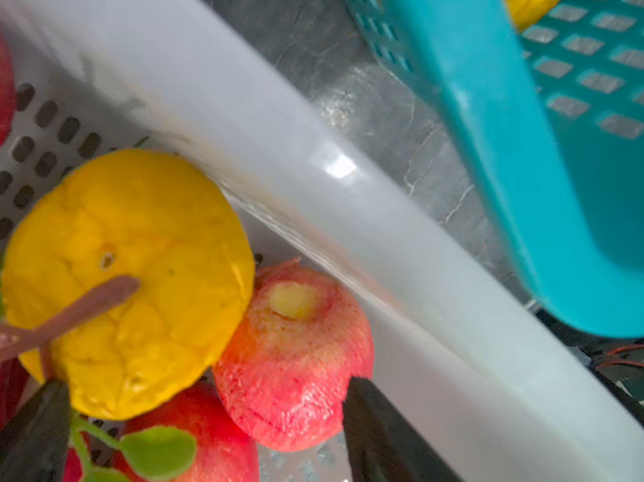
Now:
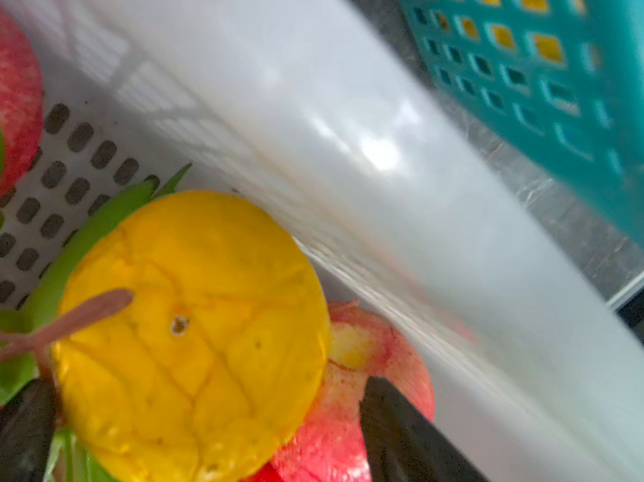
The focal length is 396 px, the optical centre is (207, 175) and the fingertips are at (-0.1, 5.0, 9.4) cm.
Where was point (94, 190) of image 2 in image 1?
[61, 163]
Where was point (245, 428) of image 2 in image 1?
[163, 346]
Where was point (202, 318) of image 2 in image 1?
[125, 253]
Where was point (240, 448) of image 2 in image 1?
[159, 363]
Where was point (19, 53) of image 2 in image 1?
out of view
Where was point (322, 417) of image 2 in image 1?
[261, 359]
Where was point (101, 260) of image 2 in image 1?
[44, 208]
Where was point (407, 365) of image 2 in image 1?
[345, 315]
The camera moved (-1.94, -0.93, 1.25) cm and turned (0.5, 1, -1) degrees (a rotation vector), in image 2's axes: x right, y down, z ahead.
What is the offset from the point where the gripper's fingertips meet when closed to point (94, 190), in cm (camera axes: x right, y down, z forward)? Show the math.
Same point in image 1: (61, 163)
Lens distortion: small
Corrected for the turn = (61, 163) rotated by (-0.5, -1, 1) degrees = (53, 164)
Parallax in x = 53 - 94 = -41 px
Pixels from centre = 53 - 207 = -154 px
Depth = (focal length * move right - pixels from centre * move ahead) / parallax = (396 * (-1.94) - (-154) * 1.25) / (-41) = (-768.24 - (-192.5)) / (-41) = -575.74 / (-41) = 14.0 cm
Right of the camera = (x - centre x) * depth / focal length = (94 - 207) * 14.0 / 396 = -4.0 cm
Down from the camera = (y - centre y) * depth / focal length = (190 - 175) * 14.0 / 396 = 0.5 cm
From the fingertips = (right, down, depth) - fingertips = (-4.0, 0.5, 14.0) - (-0.1, 5.0, 9.4) = (-3.9, -4.5, 4.6) cm
Between the fingers? no
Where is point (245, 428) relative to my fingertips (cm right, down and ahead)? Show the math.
Same point in image 1: (163, 346)
Lens distortion: small
Corrected for the turn = (163, 346) rotated by (-0.5, -1, 1) degrees = (153, 350)
Parallax in x = 153 - 245 = -92 px
Pixels from centre = 153 - 207 = -54 px
Depth = (focal length * move right - pixels from centre * move ahead) / parallax = (396 * (-1.94) - (-54) * 1.25) / (-92) = (-768.24 - (-67.5)) / (-92) = -700.74 / (-92) = 7.6 cm
Right of the camera: about 0.7 cm
Down from the camera: about 4.6 cm
From the fingertips = (right, down, depth) - fingertips = (0.7, 4.6, 7.6) - (-0.1, 5.0, 9.4) = (0.8, -0.4, -1.8) cm
Between the fingers? maybe
